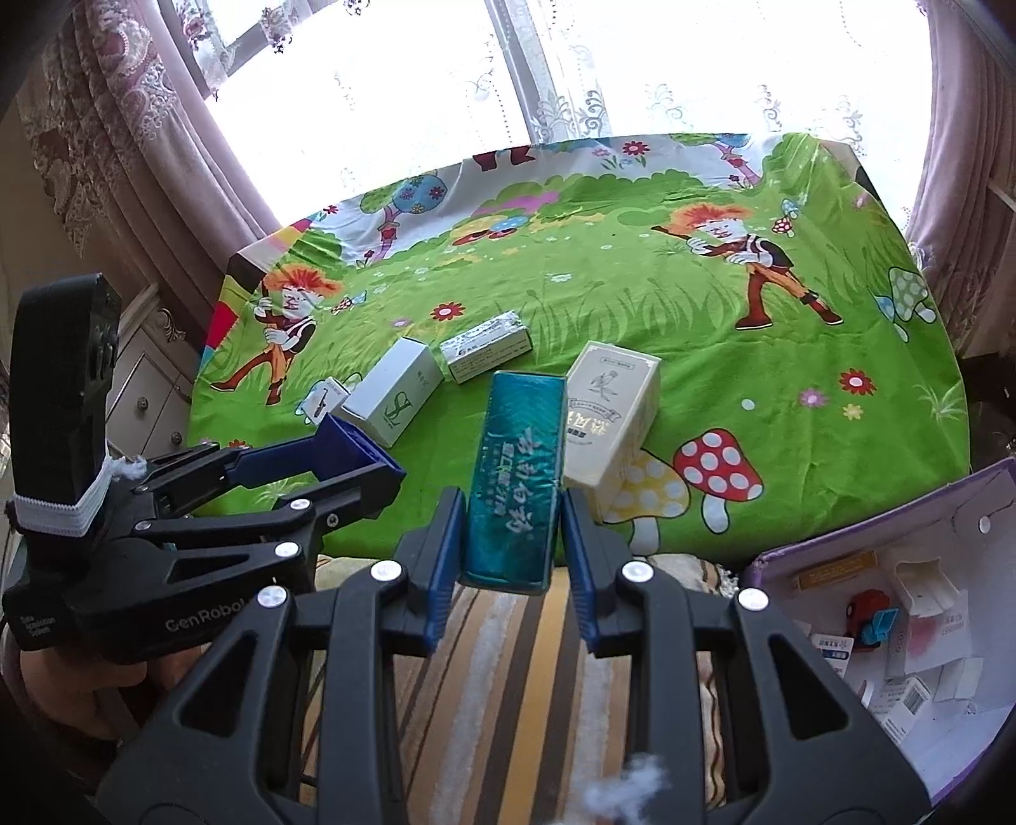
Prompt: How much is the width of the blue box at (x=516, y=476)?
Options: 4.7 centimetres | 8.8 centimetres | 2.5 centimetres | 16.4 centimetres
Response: 2.5 centimetres

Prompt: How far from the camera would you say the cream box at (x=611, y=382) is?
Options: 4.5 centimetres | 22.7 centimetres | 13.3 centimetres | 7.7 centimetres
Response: 22.7 centimetres

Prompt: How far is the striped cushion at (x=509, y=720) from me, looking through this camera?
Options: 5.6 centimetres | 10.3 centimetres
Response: 10.3 centimetres

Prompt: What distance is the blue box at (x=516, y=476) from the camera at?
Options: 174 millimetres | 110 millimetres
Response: 110 millimetres

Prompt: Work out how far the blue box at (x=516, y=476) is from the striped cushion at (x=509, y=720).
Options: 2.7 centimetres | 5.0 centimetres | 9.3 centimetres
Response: 9.3 centimetres

